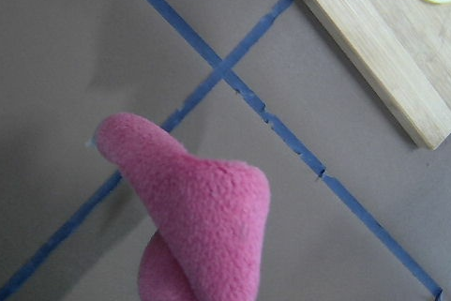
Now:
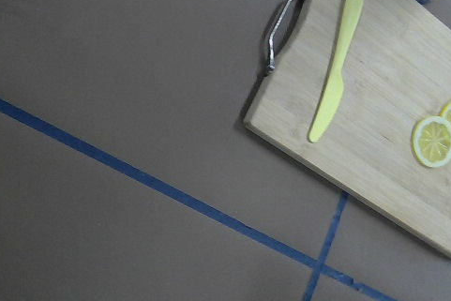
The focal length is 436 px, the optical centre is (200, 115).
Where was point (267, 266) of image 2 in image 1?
[150, 37]
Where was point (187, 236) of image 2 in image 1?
out of view
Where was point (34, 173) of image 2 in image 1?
out of view
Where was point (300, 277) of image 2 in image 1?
[192, 71]
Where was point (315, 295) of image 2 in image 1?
[206, 103]
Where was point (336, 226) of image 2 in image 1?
[264, 28]
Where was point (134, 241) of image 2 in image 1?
out of view
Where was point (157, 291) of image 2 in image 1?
out of view
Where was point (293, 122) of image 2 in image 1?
out of view
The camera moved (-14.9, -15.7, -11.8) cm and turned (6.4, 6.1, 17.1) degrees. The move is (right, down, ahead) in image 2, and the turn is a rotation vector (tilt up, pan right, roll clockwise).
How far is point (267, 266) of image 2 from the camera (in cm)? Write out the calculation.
In image 1: (150, 37)
Lens distortion: small
With the camera's turn undone = (150, 37) rotated by (-6.4, -6.1, -17.1) degrees = (90, 110)
Parallax in x = 90 - 267 = -177 px
Pixels from centre = 90 - 200 = -110 px
Depth = (focal length * move right - pixels from centre * move ahead) / parallax = (436 * (-14.9) - (-110) * (-11.8)) / (-177) = (-6496.4 - 1298) / (-177) = -7794.4 / (-177) = 44.0 cm
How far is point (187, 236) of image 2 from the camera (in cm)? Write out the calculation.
In image 1: out of view, so can't triangulate
Depth by eye: about 41.5 cm
